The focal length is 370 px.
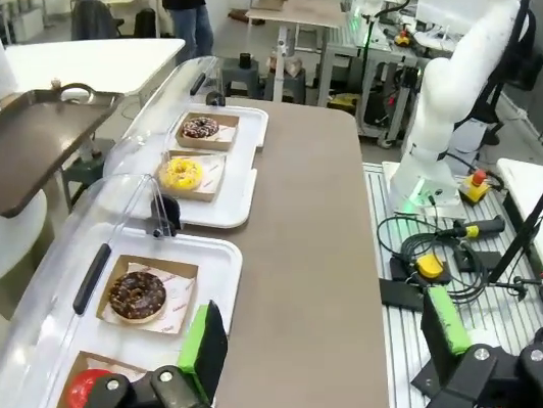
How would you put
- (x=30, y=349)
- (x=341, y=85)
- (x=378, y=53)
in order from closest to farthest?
(x=30, y=349) → (x=378, y=53) → (x=341, y=85)

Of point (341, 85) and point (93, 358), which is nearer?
point (93, 358)

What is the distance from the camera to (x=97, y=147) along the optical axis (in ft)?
5.234

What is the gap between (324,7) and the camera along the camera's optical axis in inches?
88.11

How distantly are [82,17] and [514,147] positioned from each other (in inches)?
151.09

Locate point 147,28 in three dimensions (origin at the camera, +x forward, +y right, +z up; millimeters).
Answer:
(3354, -1289, 1778)

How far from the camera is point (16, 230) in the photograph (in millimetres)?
748

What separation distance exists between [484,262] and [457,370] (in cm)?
90.5

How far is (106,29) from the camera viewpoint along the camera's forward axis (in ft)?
8.743

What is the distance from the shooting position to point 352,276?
0.641 metres

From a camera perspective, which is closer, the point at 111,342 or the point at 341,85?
the point at 111,342

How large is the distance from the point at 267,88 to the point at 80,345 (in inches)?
91.68

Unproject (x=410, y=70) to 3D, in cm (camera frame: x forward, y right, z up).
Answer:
(218.8, 90.3, 87.1)

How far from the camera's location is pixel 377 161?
232.0 cm

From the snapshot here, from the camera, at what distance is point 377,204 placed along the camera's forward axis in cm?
100.7

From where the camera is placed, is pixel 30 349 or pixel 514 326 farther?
pixel 514 326

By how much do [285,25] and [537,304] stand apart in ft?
6.148

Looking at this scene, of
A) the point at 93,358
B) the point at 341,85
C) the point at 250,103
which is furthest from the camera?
the point at 341,85

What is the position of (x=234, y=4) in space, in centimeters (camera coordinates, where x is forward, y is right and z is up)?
(403.0, -47.7, 240.1)

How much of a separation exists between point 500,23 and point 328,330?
0.738m

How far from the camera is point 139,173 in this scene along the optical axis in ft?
1.775

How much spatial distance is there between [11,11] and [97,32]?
111.07 inches

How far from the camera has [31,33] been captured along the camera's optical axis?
12.842 ft
